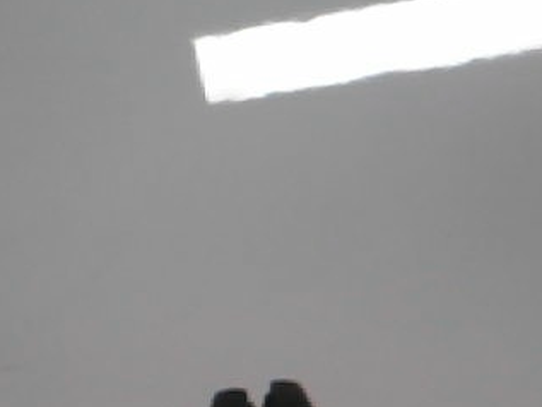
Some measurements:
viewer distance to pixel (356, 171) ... 26.0 cm.
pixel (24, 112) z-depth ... 28.3 cm.
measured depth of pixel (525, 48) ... 26.4 cm.
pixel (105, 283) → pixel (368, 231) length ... 8.3 cm.
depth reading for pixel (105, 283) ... 26.1 cm.
